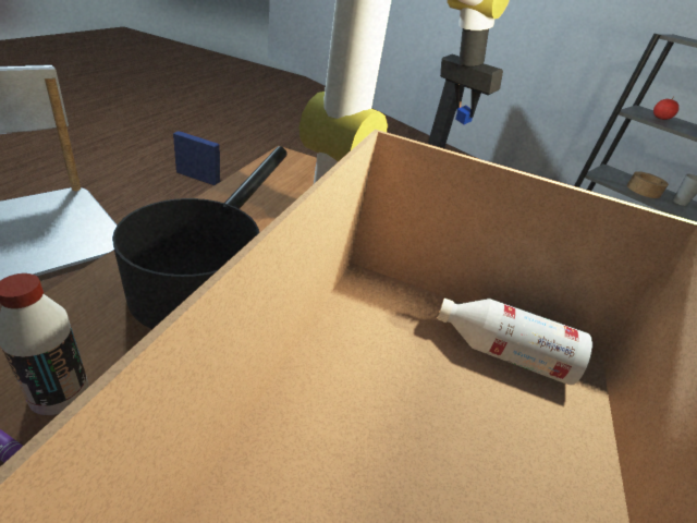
**I'm wondering how far the bottle seen at (39, 345) is from point (291, 184). Measure in inches.**
~22.7in

**Do you think point (130, 204) or point (686, 357) is closer to the camera?**
point (686, 357)

**Now determine: point (205, 442) or the pot seen at (182, 245), which is farther from the camera?**
the pot seen at (182, 245)

**Find the depth of the bottle seen at (39, 345). Measure in inches.**
~14.4in

**Given 200in, is point (188, 138) nearer the camera than that? True or false?**
true

